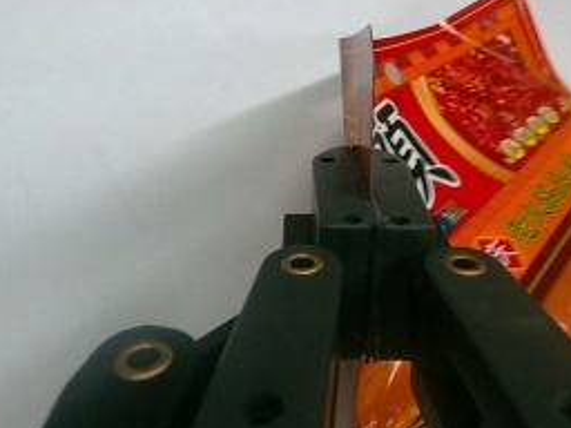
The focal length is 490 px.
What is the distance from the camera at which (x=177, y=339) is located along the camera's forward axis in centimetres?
6.5

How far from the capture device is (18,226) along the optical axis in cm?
11.7

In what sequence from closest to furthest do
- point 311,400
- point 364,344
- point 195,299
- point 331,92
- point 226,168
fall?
point 311,400 < point 364,344 < point 195,299 < point 226,168 < point 331,92

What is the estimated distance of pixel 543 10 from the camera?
0.820ft

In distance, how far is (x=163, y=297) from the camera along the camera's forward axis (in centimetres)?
11.6

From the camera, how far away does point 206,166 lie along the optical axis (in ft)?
0.458

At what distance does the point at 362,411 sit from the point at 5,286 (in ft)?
0.263

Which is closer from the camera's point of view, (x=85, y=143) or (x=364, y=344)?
(x=364, y=344)

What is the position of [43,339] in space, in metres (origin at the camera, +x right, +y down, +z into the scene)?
(-0.050, 0.026, 0.105)

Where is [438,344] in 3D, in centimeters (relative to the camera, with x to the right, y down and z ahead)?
(2.4, 2.0, 7.4)

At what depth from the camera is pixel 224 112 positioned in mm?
152

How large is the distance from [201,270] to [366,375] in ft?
0.158

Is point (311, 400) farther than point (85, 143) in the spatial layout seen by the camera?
No

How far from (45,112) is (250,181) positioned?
0.058 m

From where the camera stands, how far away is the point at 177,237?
0.125m

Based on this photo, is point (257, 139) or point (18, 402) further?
point (257, 139)

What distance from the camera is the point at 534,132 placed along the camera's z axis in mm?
170

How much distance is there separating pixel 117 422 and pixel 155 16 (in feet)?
0.486

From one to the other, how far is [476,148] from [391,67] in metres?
0.041

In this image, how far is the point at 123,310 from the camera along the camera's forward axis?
11.3 cm

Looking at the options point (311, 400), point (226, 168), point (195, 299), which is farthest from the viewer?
point (226, 168)

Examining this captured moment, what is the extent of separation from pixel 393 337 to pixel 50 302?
2.93 inches

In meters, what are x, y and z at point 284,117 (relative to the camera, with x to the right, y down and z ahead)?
(0.000, -0.032, 0.158)
